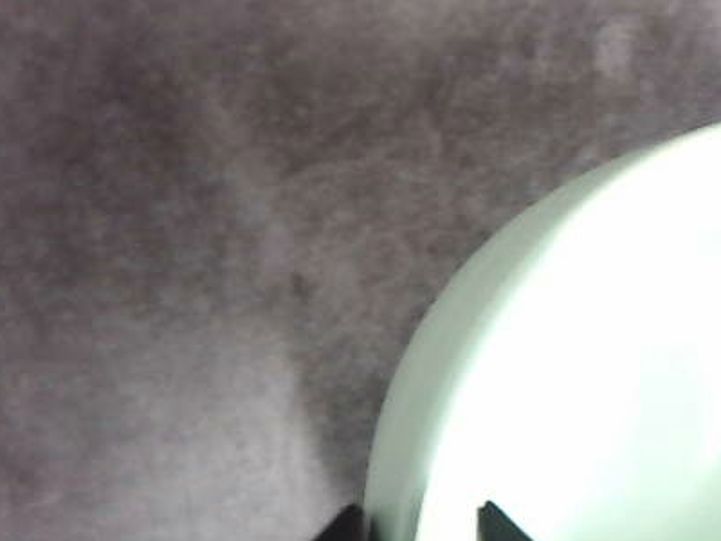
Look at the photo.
The straight-line distance between the green bowl at column 698, row 440 and the spot at pixel column 574, row 359 is 39 millimetres.
The distance from the camera to the green bowl at column 698, row 440 comes out to 176 millimetres.
The camera sees the spot at pixel column 11, row 502 at a depth of 145 millimetres.
Along the camera's viewing axis, the spot at pixel column 287, row 424 is 160 millimetres out.
Measured point to point, the spot at pixel column 559, row 24 and the spot at pixel column 287, row 424 are 98 millimetres apart.
From where the picture was taken, the spot at pixel column 559, row 24 is about 170 millimetres away.
The direct distance between the spot at pixel column 467, row 480 and the spot at pixel column 516, row 513 works out to 16 millimetres.
